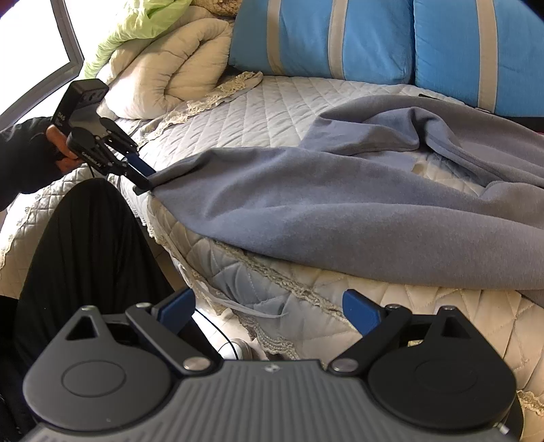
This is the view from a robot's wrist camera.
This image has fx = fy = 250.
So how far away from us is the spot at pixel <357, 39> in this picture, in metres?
0.47 m
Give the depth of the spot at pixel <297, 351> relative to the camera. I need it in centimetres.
23 cm
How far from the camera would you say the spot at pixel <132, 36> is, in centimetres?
45 cm
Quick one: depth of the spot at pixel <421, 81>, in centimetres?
44 cm
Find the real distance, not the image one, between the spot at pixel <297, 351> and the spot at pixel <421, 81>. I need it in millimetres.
610 mm
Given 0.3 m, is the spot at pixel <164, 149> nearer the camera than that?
No
